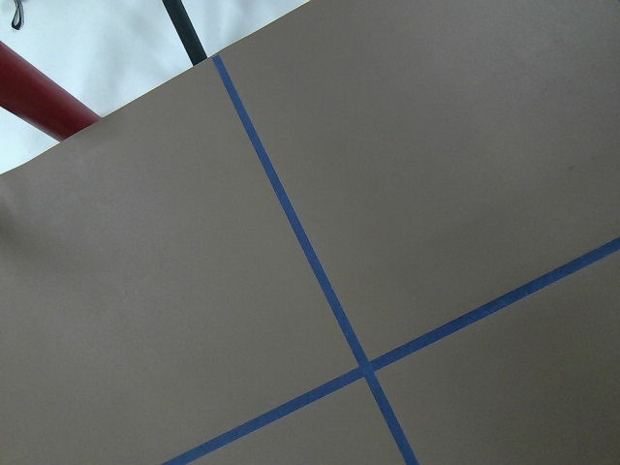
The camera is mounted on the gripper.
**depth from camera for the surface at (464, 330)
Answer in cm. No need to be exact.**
approx. 41 centimetres

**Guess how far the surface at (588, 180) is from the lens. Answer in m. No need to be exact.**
approx. 0.42 metres

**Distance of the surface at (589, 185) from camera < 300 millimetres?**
nope

